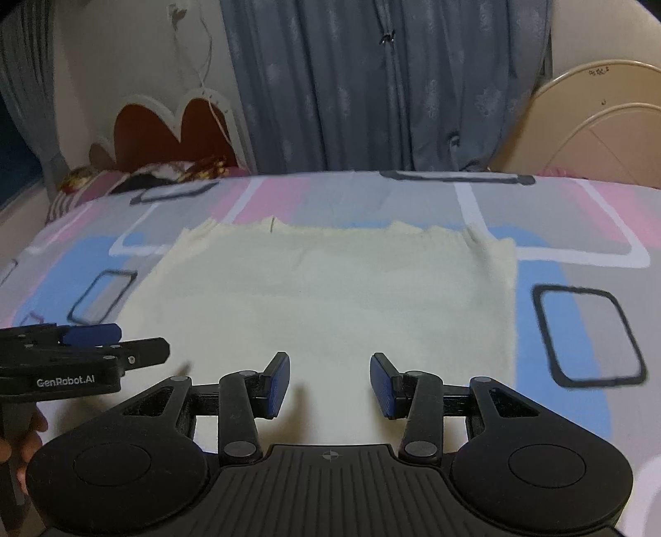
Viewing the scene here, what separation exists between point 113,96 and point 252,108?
1.099 m

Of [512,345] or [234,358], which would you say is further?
[234,358]

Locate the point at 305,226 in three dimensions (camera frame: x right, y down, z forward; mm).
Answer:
(-29, -72, 374)

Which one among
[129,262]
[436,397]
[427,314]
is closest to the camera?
[436,397]

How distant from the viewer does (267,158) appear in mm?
1348

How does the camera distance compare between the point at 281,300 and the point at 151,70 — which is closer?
the point at 281,300

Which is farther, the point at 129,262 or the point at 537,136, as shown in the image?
the point at 537,136

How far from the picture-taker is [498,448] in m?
0.052

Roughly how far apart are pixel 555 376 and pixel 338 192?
362 millimetres

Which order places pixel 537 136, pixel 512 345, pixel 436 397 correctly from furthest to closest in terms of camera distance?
pixel 537 136, pixel 512 345, pixel 436 397

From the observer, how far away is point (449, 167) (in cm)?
109.4

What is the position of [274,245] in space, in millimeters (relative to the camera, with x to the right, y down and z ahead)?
(-63, -46, 347)

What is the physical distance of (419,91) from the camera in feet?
3.196

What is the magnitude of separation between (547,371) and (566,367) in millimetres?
18

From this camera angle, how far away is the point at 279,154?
1.314m

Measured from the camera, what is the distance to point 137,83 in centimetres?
124.1

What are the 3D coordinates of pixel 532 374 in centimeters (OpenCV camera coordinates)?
(14.5, 6.3, 17.8)

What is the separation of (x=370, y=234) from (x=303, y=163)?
43.67 inches

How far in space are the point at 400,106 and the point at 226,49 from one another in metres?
0.884

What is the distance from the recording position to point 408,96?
1.013 metres

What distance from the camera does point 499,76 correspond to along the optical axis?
2.693ft

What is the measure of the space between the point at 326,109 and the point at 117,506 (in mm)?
1350

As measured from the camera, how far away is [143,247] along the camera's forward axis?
422mm
